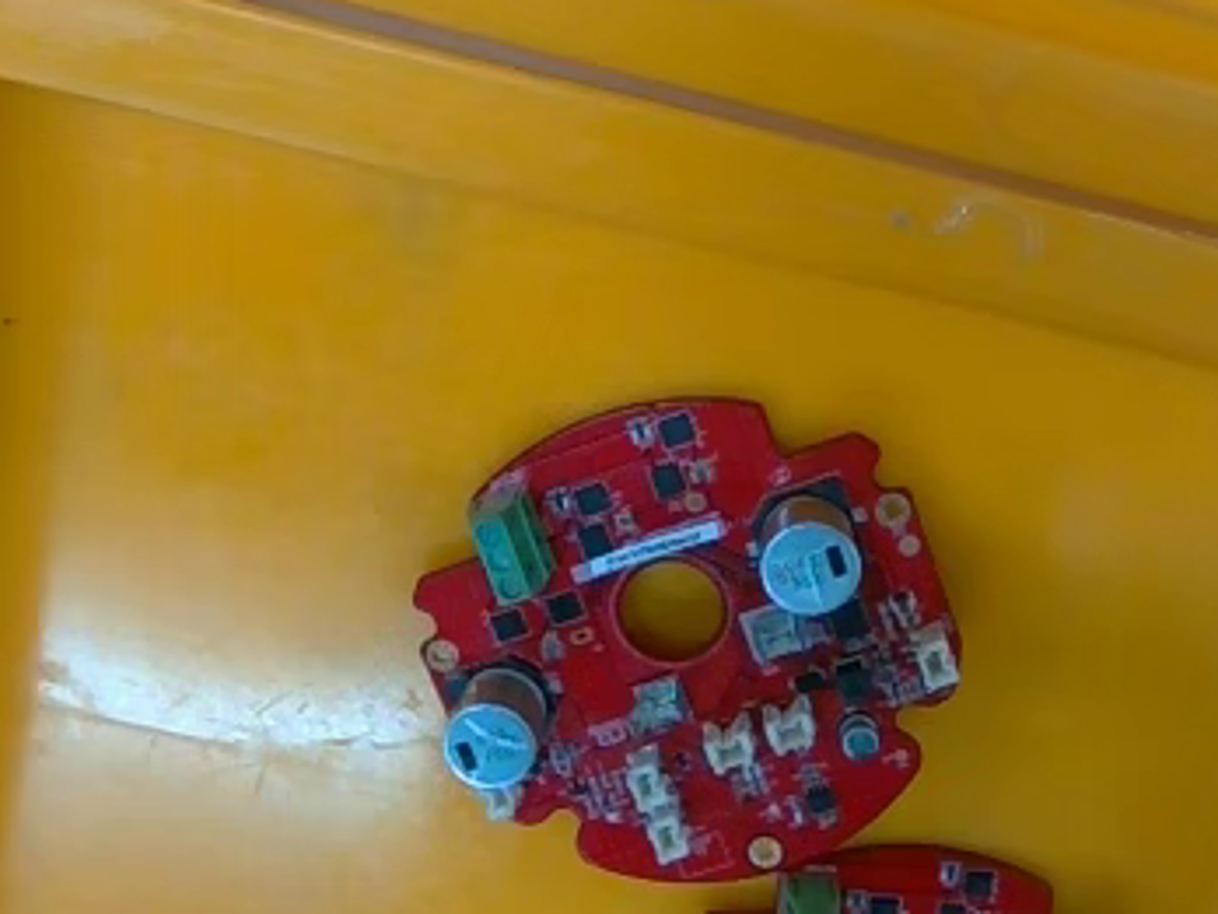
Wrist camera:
the circuit board at 827,600 aperture needed (centimeters): 9.2
sensor-to-circuit board at 827,600 distance (centimeters): 22.2
